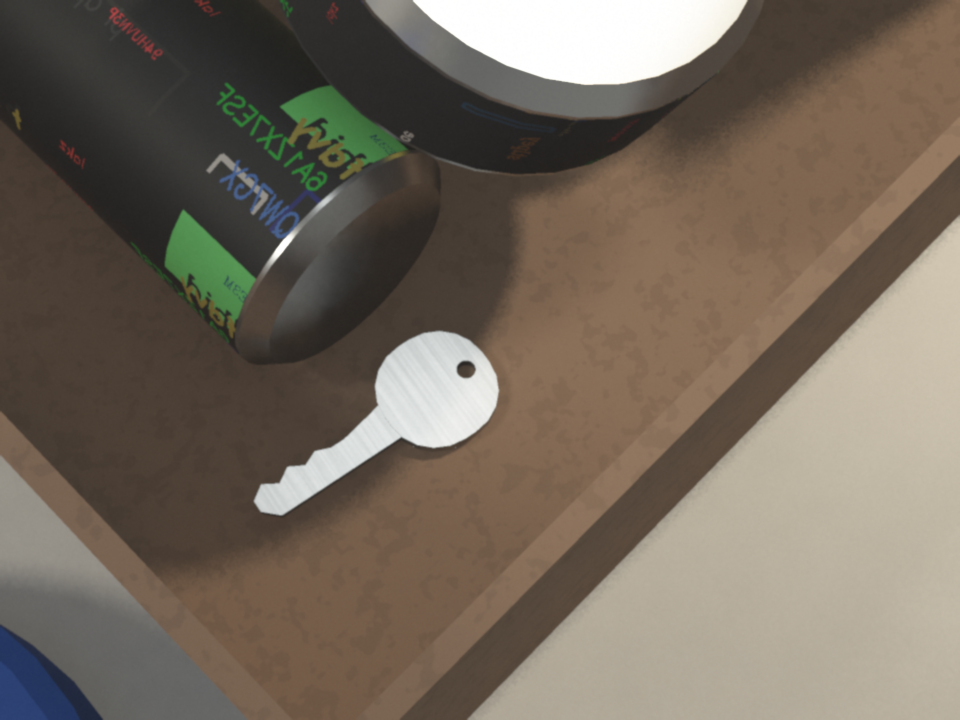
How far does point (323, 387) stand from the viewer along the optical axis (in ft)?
1.01

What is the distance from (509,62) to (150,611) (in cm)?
9.9

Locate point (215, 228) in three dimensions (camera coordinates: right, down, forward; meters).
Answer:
(-0.047, -0.023, 0.270)

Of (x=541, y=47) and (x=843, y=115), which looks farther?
(x=843, y=115)

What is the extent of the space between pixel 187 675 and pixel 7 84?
0.12 metres

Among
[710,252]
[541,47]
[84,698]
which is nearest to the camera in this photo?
[541,47]

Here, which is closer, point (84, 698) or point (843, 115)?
point (84, 698)

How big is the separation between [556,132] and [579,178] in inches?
3.18

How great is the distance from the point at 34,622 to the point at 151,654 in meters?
0.02

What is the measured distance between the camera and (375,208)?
0.893 feet

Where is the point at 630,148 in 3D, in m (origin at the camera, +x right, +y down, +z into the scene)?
(0.033, -0.046, 0.329)

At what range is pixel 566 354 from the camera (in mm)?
312

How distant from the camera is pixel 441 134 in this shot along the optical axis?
25.1 cm

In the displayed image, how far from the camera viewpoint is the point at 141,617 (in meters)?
0.29

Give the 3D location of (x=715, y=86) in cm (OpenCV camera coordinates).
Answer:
(5.2, -6.1, 33.4)

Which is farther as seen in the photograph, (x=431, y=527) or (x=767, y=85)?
(x=767, y=85)

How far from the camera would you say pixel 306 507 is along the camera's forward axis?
0.984 ft

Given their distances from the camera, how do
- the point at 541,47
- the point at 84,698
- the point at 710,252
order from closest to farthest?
the point at 541,47, the point at 84,698, the point at 710,252

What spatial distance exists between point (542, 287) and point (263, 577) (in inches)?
3.27

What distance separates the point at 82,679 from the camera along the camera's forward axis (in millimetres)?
291

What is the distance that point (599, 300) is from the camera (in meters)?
0.32

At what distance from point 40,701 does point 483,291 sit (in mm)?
121

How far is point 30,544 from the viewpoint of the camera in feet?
0.98
